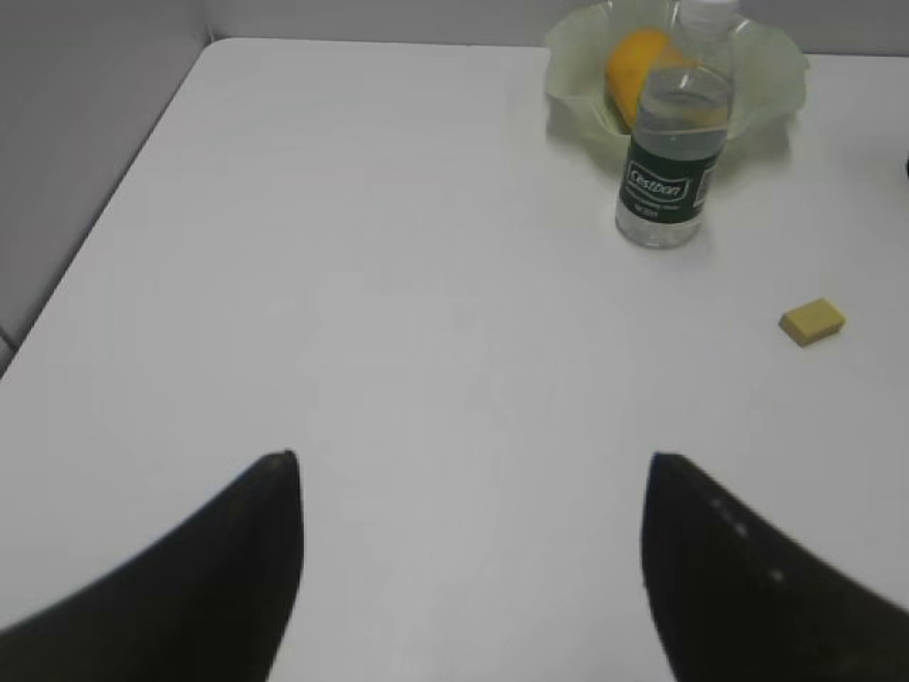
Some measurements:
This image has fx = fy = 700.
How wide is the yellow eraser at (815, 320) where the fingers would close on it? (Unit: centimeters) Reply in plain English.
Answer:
The yellow eraser at (815, 320) is approximately 2.3 centimeters in width.
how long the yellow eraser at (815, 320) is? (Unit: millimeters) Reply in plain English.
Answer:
Measured end to end, the yellow eraser at (815, 320) is approximately 35 millimeters.
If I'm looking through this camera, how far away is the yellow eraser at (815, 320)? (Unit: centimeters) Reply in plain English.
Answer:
The z-distance from the camera to the yellow eraser at (815, 320) is 43.4 centimeters.
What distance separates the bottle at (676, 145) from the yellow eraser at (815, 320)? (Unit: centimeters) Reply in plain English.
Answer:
distance from the bottle at (676, 145) to the yellow eraser at (815, 320) is roughly 13.8 centimeters
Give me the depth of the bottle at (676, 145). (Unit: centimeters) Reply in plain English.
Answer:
The bottle at (676, 145) is at a depth of 43.4 centimeters.
